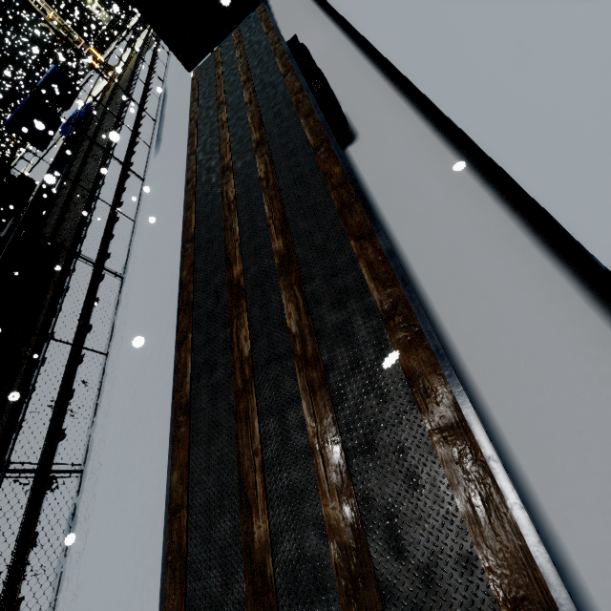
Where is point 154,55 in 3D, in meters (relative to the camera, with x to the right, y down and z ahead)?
(-8.85, -14.61, 17.88)

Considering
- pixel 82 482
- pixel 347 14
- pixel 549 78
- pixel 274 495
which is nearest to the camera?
pixel 274 495

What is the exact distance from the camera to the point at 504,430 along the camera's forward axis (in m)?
2.61

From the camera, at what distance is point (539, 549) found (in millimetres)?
1146

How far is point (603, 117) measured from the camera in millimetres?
2797

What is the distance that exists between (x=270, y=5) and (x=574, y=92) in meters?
13.4

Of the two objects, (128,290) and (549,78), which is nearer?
(549,78)

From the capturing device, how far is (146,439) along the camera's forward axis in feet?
15.4

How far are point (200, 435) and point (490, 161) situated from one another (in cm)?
391

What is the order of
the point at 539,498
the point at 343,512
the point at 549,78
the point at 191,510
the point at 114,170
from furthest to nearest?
1. the point at 114,170
2. the point at 549,78
3. the point at 539,498
4. the point at 191,510
5. the point at 343,512

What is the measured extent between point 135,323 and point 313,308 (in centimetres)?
529

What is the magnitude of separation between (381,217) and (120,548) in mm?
5575

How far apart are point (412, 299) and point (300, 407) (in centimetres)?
97

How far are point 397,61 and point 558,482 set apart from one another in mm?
5870

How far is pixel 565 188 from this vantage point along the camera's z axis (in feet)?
8.92

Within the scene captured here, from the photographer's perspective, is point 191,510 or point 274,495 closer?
point 274,495

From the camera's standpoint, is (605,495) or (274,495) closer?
(274,495)

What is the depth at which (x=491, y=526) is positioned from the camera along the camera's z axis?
4.04 feet

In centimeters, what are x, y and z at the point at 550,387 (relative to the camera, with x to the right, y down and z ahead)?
(206, 69, 257)

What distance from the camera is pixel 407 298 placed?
1.86 m

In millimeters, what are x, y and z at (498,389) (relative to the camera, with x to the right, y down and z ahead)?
(1740, 761, 2750)

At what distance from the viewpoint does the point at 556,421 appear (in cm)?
246

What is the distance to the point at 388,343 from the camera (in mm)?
1804
